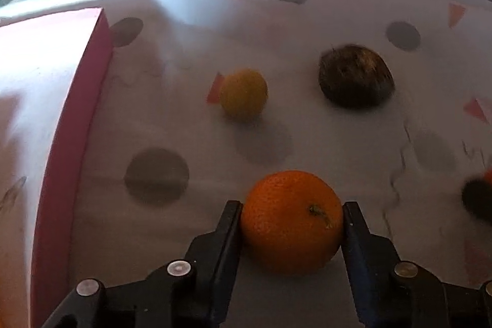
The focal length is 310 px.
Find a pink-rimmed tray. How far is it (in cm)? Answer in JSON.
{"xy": [79, 119], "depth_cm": 12.3}
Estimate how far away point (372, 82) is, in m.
0.17
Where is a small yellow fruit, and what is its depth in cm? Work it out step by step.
Position in the image: (244, 95)
Opposite edges: (234, 120), (251, 69)
Apparent span = sqrt((251 - 234)^2 + (120 - 69)^2) = 54 px
Real span ≈ 2.7 cm
Depth = focal length * real span / apparent span = 310 * 2.7 / 54 = 15.5 cm
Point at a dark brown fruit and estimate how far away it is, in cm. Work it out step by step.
Position in the image: (357, 84)
Opposite edges: (344, 45), (365, 110)
Apparent span = sqrt((365 - 344)^2 + (110 - 45)^2) = 68 px
Real span ≈ 4.1 cm
Depth = focal length * real span / apparent span = 310 * 4.1 / 68 = 18.7 cm
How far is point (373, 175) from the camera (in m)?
0.16
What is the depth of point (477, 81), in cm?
23.2
